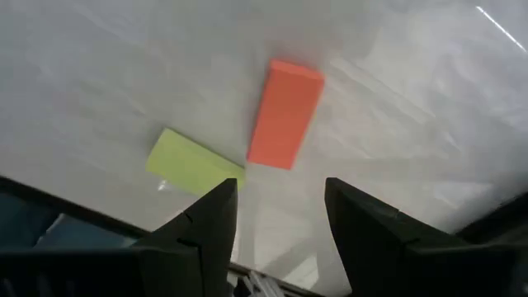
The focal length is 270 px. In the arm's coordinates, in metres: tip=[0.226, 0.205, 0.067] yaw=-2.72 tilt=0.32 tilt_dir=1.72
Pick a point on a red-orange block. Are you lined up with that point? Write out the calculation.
Red-orange block: pixel (285, 114)
Going straight down, the gripper lands at: (289, 118)
Offset right in the image ≈ -0.003 m
Offset up in the image ≈ 0.003 m
Image right, in the arm's axes = (cos(yaw), sin(yaw)) = (cos(-2.72), sin(-2.72)) = (-0.912, -0.409)
Image up, in the arm's axes = (-sin(yaw), cos(yaw)) = (0.409, -0.912)
Move = offset right * image right + offset up * image up = -0.003 * (-0.912, -0.409) + 0.003 * (0.409, -0.912) = (0.004, -0.002) m
New position = tip + move = (0.226, 0.205) + (0.004, -0.002) = (0.230, 0.203) m
Distance to move = sqrt(0.004^2 + (-0.002)^2) = 0.004 m
Lined up (within 0.02 m)? 0.004 < 0.02, so yes
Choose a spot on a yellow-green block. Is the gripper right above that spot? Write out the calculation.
Yellow-green block: pixel (191, 162)
Going straight down, the gripper lands at: (289, 118)
Offset right in the image ≈ -0.061 m
Offset up in the image ≈ -0.034 m
Image right, in the arm's axes = (cos(yaw), sin(yaw)) = (cos(-2.72), sin(-2.72)) = (-0.912, -0.409)
Image up, in the arm's axes = (-sin(yaw), cos(yaw)) = (0.409, -0.912)
Move = offset right * image right + offset up * image up = -0.061 * (-0.912, -0.409) + (-0.034) * (0.409, -0.912) = (0.042, 0.056) m
New position = tip + move = (0.226, 0.205) + (0.042, 0.056) = (0.268, 0.261) m
Distance to move = sqrt(0.042^2 + 0.056^2) = 0.070 m
Lined up (within 0.02 m)? 0.070 >= 0.02, so no
